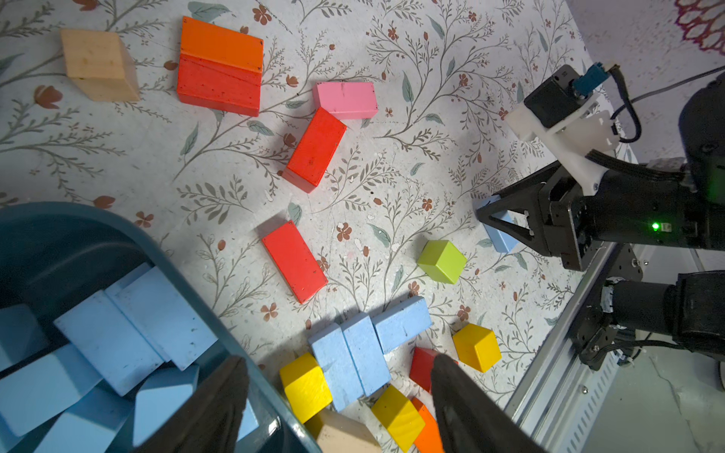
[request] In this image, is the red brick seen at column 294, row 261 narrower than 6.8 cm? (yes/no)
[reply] yes
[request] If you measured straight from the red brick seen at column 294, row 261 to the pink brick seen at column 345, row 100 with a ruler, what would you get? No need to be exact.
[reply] 14 cm
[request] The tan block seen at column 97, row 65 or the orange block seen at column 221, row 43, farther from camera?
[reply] the orange block
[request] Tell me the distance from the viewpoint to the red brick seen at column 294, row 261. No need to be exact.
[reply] 20 cm
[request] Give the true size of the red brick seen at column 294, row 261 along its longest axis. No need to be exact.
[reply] 6 cm
